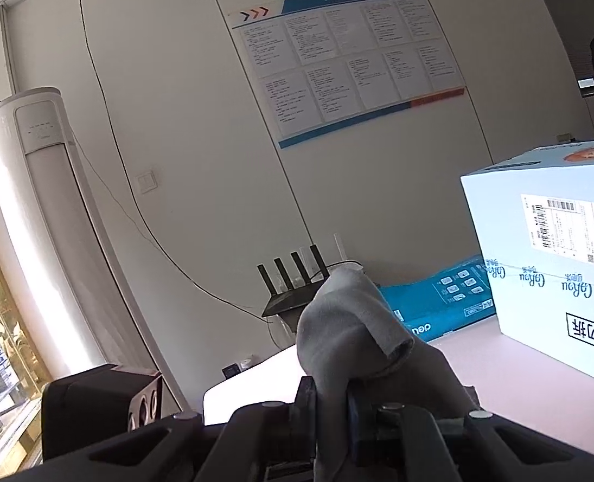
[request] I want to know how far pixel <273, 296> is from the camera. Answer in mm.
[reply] Pixel <273, 296> has a depth from the camera of 1792 mm.
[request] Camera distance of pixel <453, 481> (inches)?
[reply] Measured from the camera, pixel <453, 481> is 2 in away.
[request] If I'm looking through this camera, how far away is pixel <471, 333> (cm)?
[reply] The depth of pixel <471, 333> is 66 cm.
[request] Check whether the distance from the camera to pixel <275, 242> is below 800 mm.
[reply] No
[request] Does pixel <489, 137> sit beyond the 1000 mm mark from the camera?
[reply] Yes
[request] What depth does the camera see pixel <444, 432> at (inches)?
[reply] The camera sees pixel <444, 432> at a depth of 3 in.
